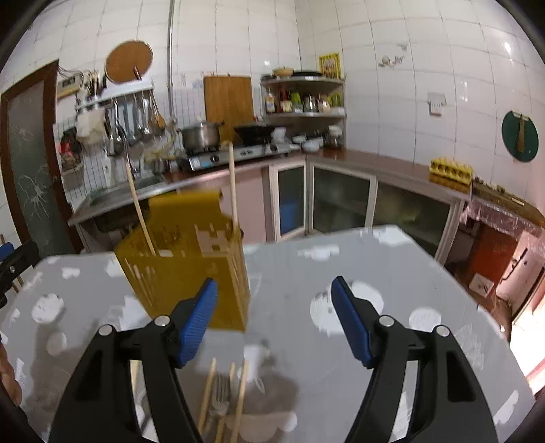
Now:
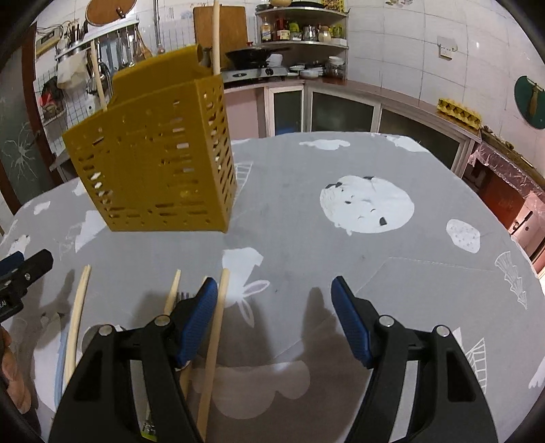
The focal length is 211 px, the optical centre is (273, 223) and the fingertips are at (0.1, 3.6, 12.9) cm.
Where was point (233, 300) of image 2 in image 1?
[251, 378]
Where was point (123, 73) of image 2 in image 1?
[158, 202]
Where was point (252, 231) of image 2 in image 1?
[263, 333]
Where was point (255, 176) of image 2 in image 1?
[263, 287]
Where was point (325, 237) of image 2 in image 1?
[311, 337]
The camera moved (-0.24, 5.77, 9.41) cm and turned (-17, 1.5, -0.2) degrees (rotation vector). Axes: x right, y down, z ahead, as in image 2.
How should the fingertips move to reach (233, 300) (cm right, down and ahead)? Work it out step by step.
Same point in image 1: (251, 378)
Lens distortion: too large to triangulate
Depth by eye: about 13.9 cm
Right of the camera: about -2.8 cm
Down from the camera: about 5.4 cm
From the fingertips = (right, down, depth) - fingertips = (-2.8, 5.4, 13.9) - (0.1, 3.6, 12.9) = (-2.9, 1.8, 1.0) cm
Between the fingers? no
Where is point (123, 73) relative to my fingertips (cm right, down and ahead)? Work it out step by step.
Same point in image 1: (158, 202)
Lens distortion: too large to triangulate
Depth by eye: about 13.5 cm
Right of the camera: about -16.0 cm
Down from the camera: about -16.0 cm
From the fingertips = (right, down, depth) - fingertips = (-16.0, -16.0, 13.5) - (0.1, 3.6, 12.9) = (-16.1, -19.6, 0.6) cm
Between the fingers? no
